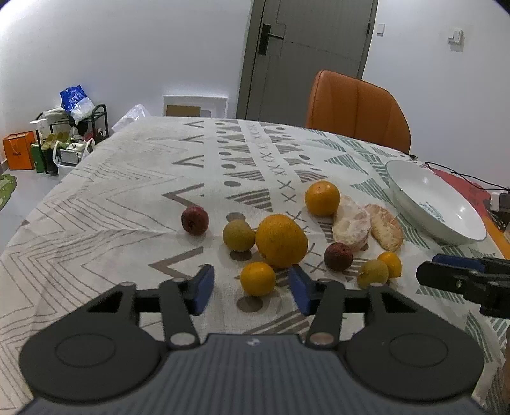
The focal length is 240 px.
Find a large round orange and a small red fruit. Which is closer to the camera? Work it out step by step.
Large round orange: at (280, 241), depth ≈ 17.2 cm
Small red fruit: at (193, 218), depth ≈ 19.6 cm
Depths: 17.2 < 19.6
Answer: large round orange
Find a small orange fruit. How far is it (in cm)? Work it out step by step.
Location: (323, 195)
Opposite edges: (322, 180), (322, 216)
Size in the image = 216 - 180 = 36 px
Physical size ≈ 3.8 cm
Distance from the camera = focal length · physical size / size in the image = 240 · 3.8 / 36 = 25.3 cm
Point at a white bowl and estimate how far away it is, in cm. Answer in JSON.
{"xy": [441, 211], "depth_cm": 31.4}
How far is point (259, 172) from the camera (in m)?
0.30
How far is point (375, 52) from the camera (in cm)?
125.0
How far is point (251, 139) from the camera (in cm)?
39.6
